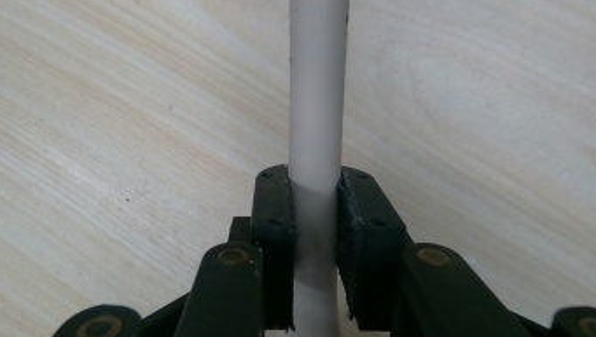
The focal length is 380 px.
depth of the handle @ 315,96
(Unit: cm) 8.6
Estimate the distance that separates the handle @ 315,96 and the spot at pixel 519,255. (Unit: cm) 10.5
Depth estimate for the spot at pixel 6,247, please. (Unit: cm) 15.7
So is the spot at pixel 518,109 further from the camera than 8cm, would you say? yes
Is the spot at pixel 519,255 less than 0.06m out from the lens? no
